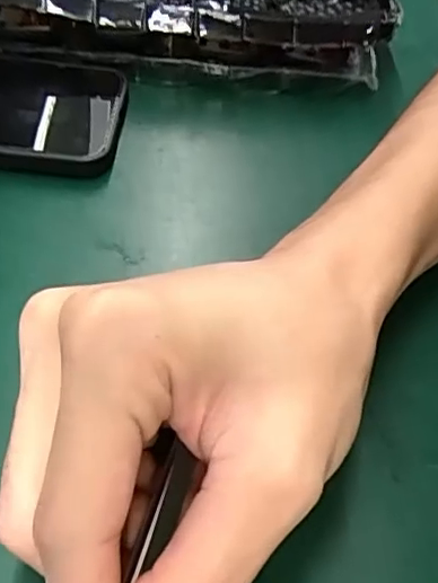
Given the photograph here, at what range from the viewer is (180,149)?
1.073 ft

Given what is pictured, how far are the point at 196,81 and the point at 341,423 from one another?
0.819 ft

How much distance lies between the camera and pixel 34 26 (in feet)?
1.180

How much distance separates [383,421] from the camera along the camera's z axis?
227 millimetres

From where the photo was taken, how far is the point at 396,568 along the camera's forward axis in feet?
0.625

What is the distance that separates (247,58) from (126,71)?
2.61 inches

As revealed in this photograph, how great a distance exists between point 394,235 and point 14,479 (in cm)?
13.7

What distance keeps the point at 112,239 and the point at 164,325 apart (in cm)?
13.6

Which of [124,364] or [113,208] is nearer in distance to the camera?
[124,364]

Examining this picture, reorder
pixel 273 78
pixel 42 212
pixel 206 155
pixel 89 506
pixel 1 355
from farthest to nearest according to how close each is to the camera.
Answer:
pixel 273 78
pixel 206 155
pixel 42 212
pixel 1 355
pixel 89 506

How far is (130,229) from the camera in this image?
0.283 m

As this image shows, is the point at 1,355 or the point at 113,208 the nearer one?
the point at 1,355

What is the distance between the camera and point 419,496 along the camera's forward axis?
0.683 ft

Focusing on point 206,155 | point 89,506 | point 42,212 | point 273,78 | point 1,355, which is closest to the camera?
point 89,506

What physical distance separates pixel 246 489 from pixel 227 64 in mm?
269

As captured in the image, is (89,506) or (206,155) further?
(206,155)

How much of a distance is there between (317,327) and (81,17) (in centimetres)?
23.7

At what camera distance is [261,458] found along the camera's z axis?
151 millimetres

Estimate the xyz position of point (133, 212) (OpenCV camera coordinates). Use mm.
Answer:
(-38, -34, 290)

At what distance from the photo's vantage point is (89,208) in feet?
0.953

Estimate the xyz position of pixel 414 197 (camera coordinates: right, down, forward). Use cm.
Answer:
(6.6, -3.1, 22.4)

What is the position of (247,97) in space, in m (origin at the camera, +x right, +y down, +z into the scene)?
(0.016, -0.105, 0.367)

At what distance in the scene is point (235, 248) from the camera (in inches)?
11.29
